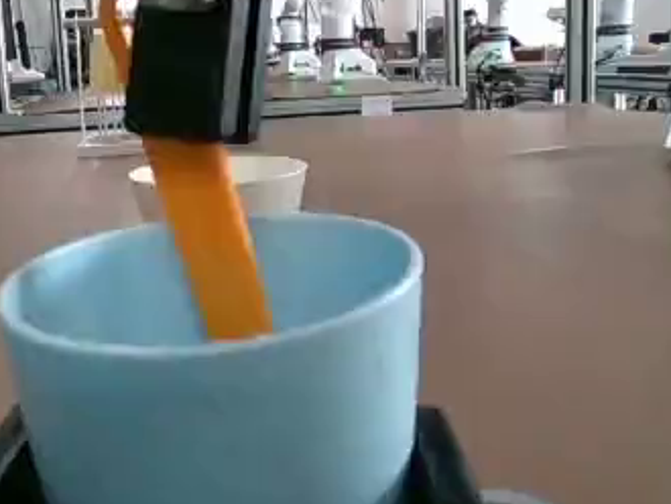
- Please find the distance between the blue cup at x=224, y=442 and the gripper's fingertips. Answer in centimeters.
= 5.8
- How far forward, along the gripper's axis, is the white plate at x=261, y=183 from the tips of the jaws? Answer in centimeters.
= 33.3
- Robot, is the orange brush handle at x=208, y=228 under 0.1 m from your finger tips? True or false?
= True
